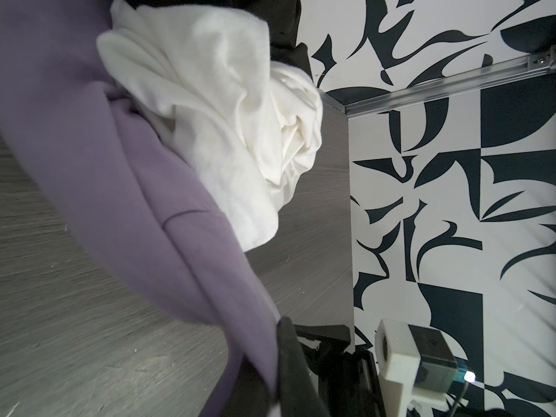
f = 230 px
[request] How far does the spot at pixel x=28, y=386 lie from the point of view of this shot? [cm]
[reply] 16.2 centimetres
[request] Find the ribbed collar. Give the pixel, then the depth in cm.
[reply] This photo doesn't show any ribbed collar.
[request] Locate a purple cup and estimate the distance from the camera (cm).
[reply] I can't spot any purple cup.
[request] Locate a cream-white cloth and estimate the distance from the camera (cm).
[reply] x=218, y=108, 11.4 centimetres
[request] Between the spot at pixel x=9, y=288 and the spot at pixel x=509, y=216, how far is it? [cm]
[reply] 82.3 centimetres
